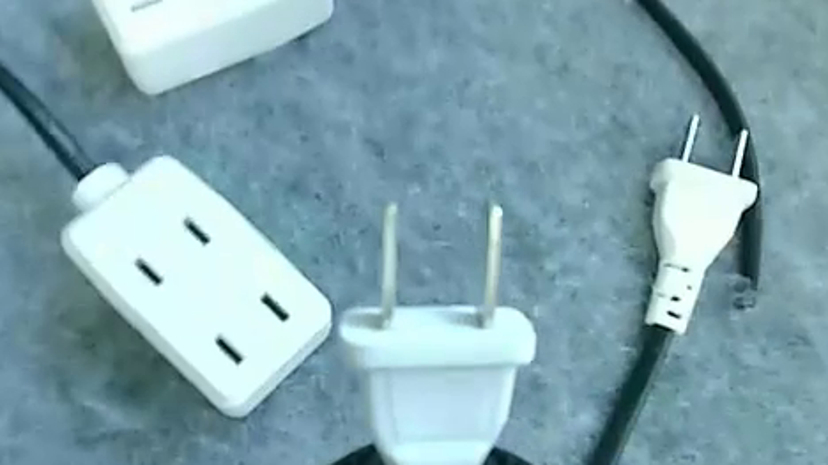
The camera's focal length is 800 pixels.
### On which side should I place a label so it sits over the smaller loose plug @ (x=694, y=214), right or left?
right

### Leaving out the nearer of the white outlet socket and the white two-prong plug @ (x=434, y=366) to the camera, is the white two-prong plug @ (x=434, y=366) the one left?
no

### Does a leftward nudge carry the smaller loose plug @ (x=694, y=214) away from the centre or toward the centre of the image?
toward the centre

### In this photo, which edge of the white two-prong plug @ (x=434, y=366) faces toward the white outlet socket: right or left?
left

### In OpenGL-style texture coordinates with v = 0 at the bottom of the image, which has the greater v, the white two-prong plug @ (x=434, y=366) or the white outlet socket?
the white outlet socket

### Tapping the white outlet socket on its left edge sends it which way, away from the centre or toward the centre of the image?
toward the centre

